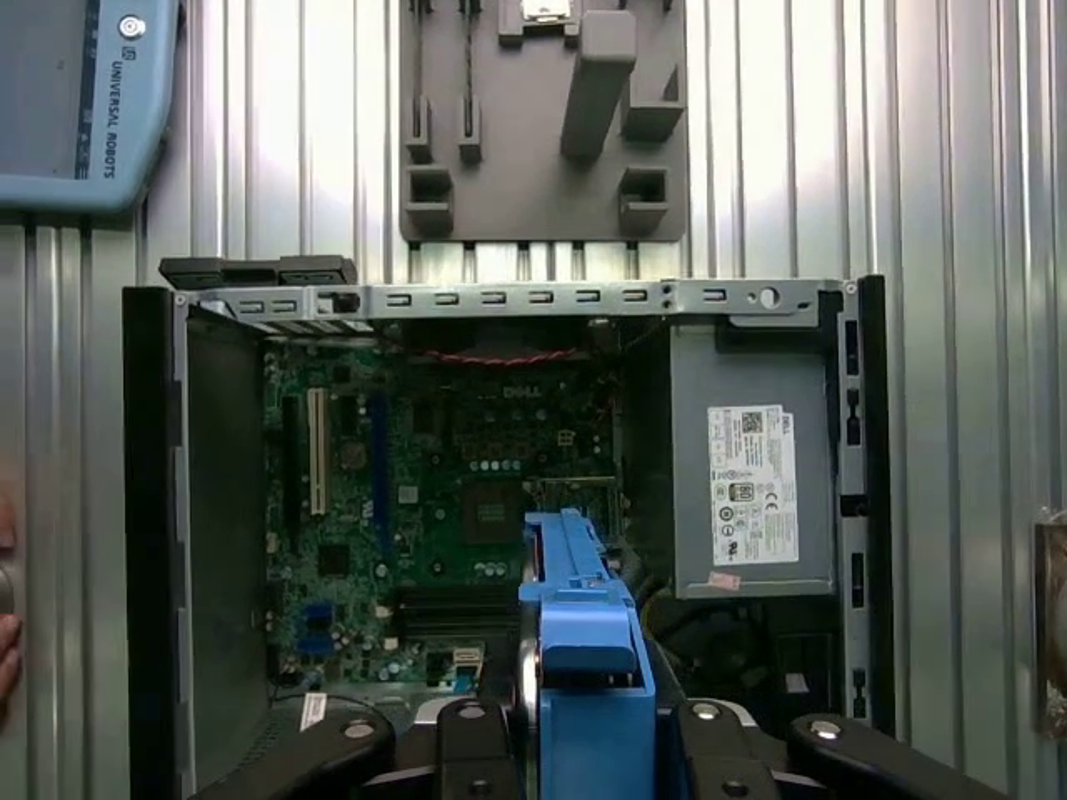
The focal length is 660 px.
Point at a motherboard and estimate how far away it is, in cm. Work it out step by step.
Position in the image: (409, 459)
Opposite edges: (267, 516), (619, 512)
Apparent size = sqrt((619 - 267)^2 + (516 - 512)^2) = 352 px
Actual size: about 24.3 cm
Distance = focal length * actual size / apparent size = 660 * 24.3 / 352 = 45.6 cm
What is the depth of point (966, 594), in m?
0.49
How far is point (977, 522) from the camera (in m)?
0.49
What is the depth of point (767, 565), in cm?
32.4
